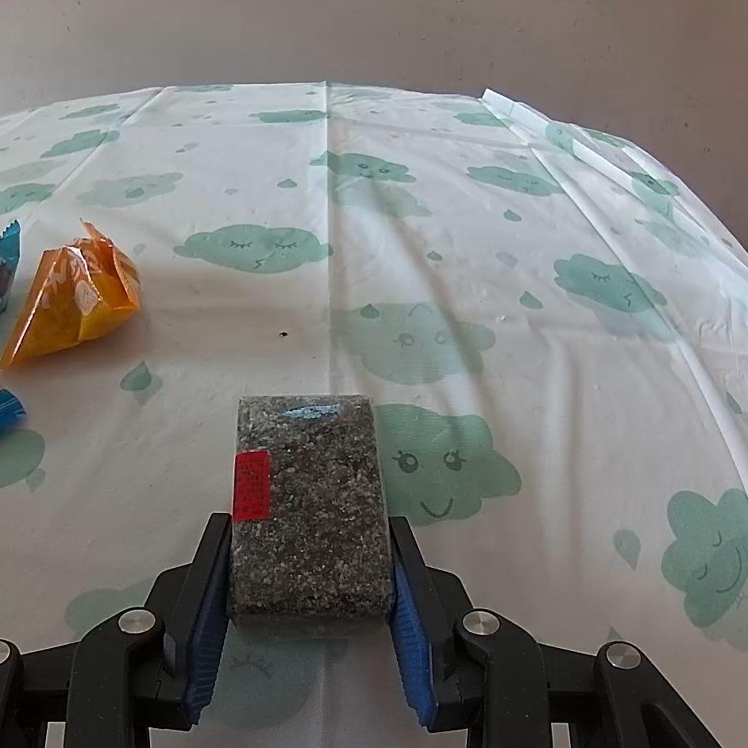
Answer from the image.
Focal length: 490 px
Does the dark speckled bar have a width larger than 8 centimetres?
no
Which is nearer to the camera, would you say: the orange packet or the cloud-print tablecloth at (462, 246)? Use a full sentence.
Of the orange packet and the cloud-print tablecloth, the one in front from the camera's view is the orange packet.
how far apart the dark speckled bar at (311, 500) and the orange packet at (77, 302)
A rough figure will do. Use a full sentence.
A straight line from the dark speckled bar to the orange packet would be 12 centimetres long.
